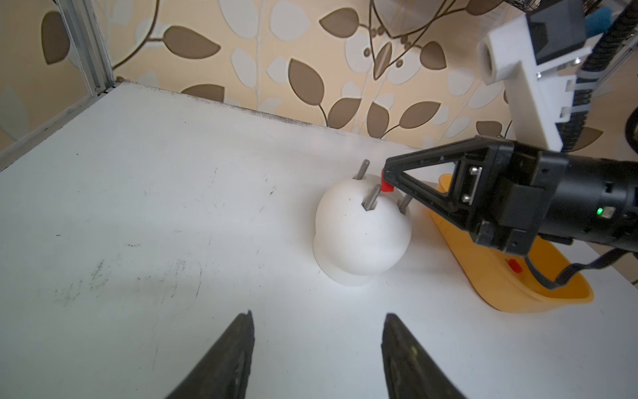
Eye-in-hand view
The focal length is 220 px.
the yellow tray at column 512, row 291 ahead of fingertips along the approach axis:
14.6 cm
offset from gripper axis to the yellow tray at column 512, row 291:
25.6 cm to the right, 14.5 cm down
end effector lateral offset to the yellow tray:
25.6 cm to the right
